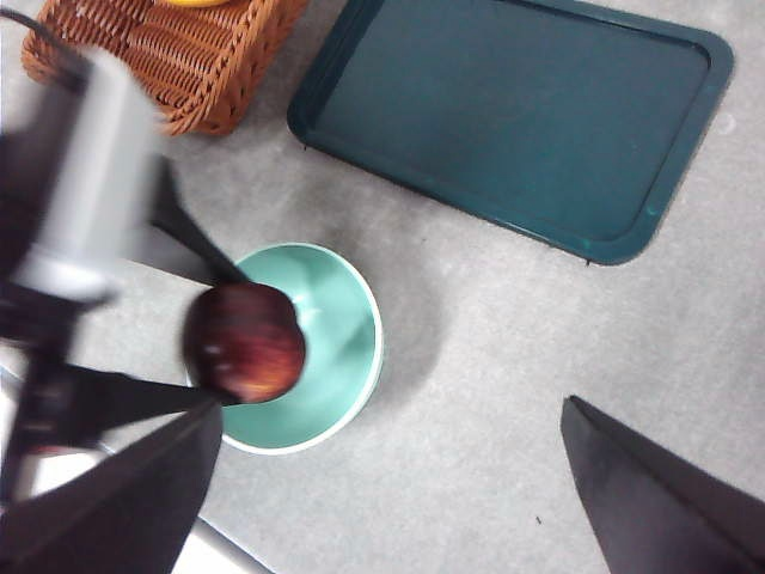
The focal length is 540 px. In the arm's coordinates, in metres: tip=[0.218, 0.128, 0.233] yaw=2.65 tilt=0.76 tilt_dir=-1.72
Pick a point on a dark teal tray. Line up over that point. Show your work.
Dark teal tray: pixel (514, 114)
Going straight down, the gripper lands at: (499, 450)
Offset right in the image ~ 0.024 m
Offset up in the image ~ 0.216 m
Image right, in the arm's axes = (cos(yaw), sin(yaw)) = (cos(2.65), sin(2.65)) = (-0.882, 0.472)
Image up, in the arm's axes = (-sin(yaw), cos(yaw)) = (-0.472, -0.882)
Move = offset right * image right + offset up * image up = 0.024 * (-0.882, 0.472) + 0.216 * (-0.472, -0.882) = (-0.123, -0.179) m
New position = tip + move = (0.218, 0.128) + (-0.123, -0.179) = (0.095, -0.051) m
Distance to move = sqrt((-0.123)**2 + (-0.179)**2) = 0.217 m
Lined up before the move (within 0.02 m)? 0.217 >= 0.02, so no
